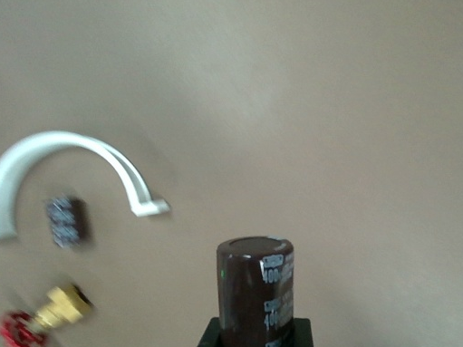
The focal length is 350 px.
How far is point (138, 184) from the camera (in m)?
0.349
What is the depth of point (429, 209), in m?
0.348
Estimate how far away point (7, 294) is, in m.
0.382
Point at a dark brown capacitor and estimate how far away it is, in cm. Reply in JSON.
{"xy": [255, 321], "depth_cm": 12.8}
